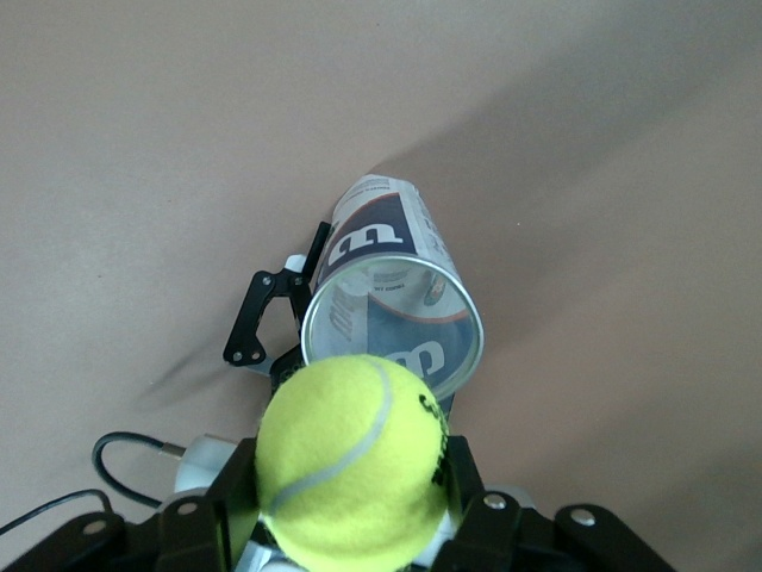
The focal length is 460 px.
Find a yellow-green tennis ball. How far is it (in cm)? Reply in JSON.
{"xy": [353, 437], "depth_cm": 13.1}
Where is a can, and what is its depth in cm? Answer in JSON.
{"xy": [398, 262], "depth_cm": 18.3}
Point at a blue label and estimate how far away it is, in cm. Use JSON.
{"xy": [376, 229], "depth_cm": 21.1}
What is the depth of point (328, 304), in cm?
19.5
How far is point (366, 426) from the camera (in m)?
0.133
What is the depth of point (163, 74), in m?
0.330
